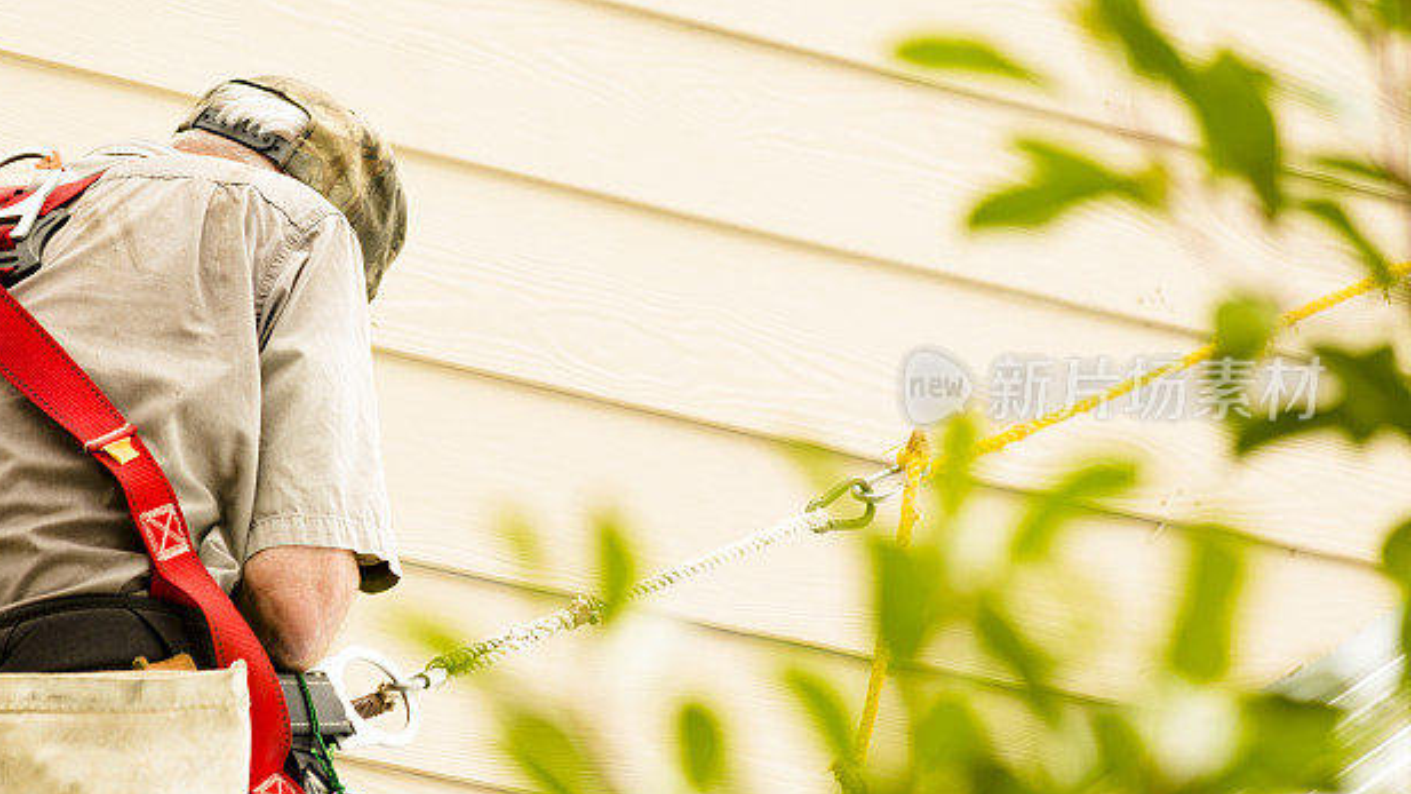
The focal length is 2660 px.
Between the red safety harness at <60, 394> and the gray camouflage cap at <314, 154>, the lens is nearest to the red safety harness.
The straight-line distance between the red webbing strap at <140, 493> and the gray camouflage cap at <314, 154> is 0.48 meters.
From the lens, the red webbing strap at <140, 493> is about 1.95 meters away.
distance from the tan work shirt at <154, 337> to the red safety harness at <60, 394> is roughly 0.09 meters
